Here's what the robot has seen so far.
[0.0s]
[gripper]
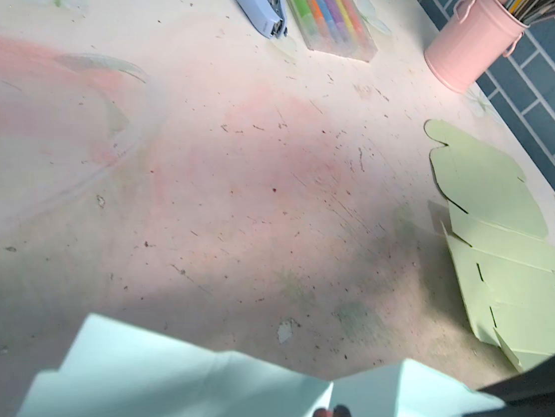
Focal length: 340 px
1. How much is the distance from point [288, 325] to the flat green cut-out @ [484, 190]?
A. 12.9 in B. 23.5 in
A. 12.9 in
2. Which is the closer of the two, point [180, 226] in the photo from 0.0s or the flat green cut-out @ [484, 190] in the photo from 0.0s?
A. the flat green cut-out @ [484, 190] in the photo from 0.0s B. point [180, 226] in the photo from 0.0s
B. point [180, 226] in the photo from 0.0s
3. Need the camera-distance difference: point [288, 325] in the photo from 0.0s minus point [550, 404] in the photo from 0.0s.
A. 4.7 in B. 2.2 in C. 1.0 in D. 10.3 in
A. 4.7 in
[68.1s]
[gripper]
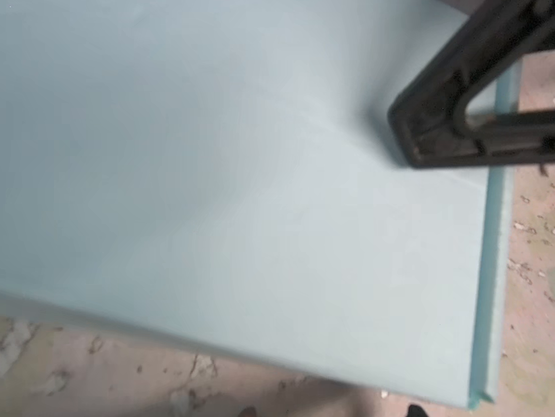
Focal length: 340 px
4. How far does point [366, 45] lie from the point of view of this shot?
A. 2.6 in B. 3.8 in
B. 3.8 in
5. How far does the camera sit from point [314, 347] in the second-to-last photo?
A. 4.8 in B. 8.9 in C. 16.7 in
B. 8.9 in
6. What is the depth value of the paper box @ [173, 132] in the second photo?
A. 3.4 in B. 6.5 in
A. 3.4 in
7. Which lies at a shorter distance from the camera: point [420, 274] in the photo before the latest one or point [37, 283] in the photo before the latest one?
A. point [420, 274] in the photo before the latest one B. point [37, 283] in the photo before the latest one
B. point [37, 283] in the photo before the latest one
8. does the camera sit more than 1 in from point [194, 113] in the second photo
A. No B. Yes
B. Yes
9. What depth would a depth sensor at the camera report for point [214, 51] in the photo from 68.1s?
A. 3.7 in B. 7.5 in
A. 3.7 in
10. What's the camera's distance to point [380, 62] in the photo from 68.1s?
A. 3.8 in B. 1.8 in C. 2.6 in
A. 3.8 in
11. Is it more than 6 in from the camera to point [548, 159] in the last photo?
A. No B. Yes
A. No
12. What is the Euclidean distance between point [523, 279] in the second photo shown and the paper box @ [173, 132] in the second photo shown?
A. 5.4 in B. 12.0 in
A. 5.4 in
